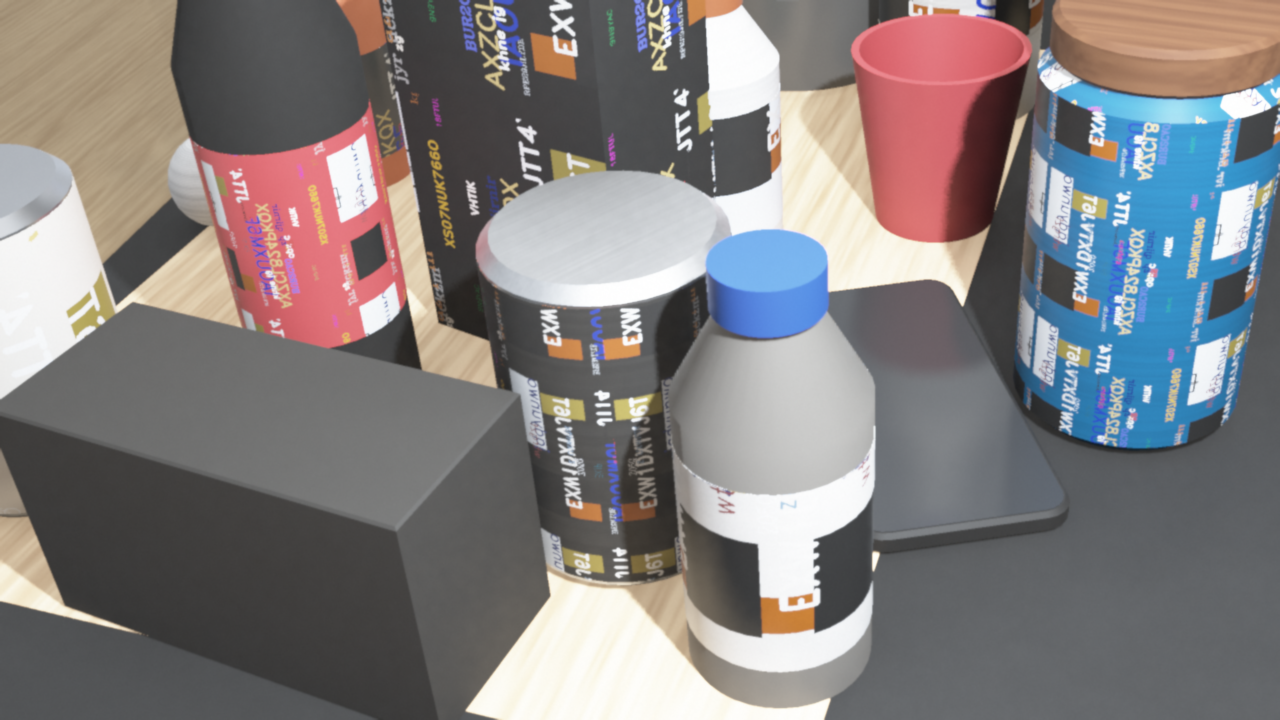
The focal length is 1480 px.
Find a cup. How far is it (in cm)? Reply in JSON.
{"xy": [938, 124], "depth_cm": 57.7}
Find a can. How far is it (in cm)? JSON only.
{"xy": [600, 356], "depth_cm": 40.7}
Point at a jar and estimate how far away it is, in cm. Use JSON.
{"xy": [1147, 216], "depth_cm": 44.1}
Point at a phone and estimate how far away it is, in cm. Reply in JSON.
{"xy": [943, 424], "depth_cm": 50.2}
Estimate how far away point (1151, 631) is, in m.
0.429
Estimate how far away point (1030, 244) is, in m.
0.483
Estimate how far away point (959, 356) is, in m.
0.534
